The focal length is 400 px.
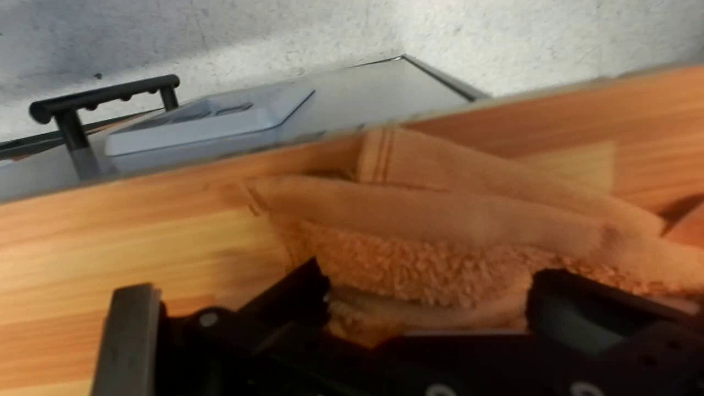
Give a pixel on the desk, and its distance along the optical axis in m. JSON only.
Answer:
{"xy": [137, 237], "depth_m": 0.136}

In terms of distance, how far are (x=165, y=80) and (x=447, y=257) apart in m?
0.418

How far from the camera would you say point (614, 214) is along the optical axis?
0.401ft

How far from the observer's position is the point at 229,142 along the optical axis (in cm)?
22.0

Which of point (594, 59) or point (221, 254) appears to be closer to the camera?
point (221, 254)

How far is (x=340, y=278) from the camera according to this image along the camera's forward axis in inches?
5.16

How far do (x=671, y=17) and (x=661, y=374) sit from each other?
31.29 inches

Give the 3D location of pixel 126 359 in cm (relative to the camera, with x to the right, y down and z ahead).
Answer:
(-4.5, 3.2, 8.1)

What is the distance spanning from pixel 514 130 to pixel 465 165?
18 mm

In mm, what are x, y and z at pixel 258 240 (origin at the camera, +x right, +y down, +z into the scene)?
(-31, 14, 135)

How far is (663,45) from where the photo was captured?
2.162 feet

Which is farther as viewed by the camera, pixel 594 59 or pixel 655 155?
pixel 594 59

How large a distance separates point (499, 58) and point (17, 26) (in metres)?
0.798

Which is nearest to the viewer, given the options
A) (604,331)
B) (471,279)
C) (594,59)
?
(604,331)

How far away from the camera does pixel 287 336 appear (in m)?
0.088

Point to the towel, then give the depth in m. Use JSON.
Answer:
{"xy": [440, 219], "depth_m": 0.125}

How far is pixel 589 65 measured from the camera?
67.8 centimetres

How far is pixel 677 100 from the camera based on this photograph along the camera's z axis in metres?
0.114

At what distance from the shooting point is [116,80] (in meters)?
0.699
